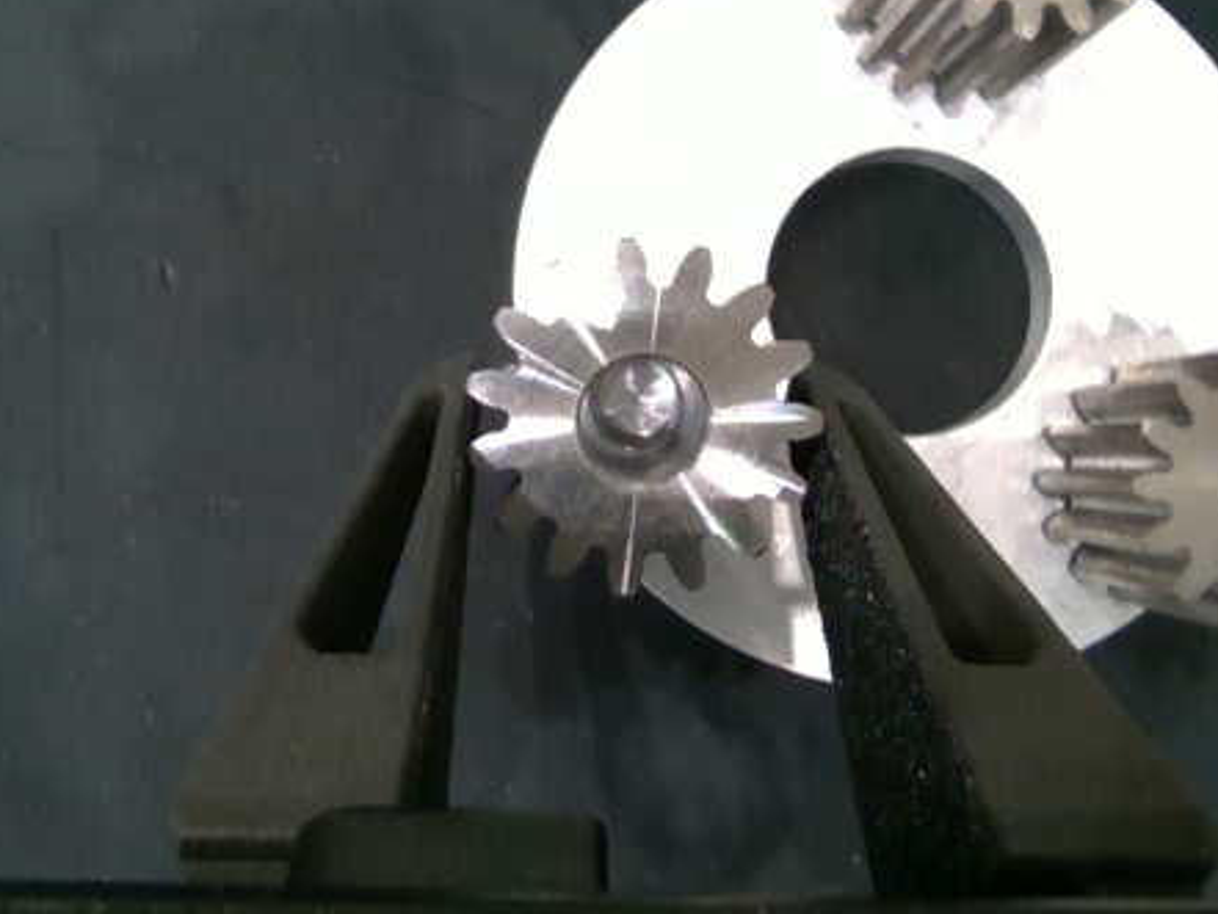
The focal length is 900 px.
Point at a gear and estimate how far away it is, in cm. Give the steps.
Location: (650, 432)
Endpoints: (504, 504), (792, 340)
Size in pixels = √((792 − 504)² + (504 − 340)²) = 331 px
True size ≈ 3.9 cm
Depth = focal length × true size ÷ size in pixels = 900 × 3.9 ÷ 331 = 10.6 cm
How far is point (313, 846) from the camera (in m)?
0.062
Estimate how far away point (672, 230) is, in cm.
15.7
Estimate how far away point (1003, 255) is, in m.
0.166
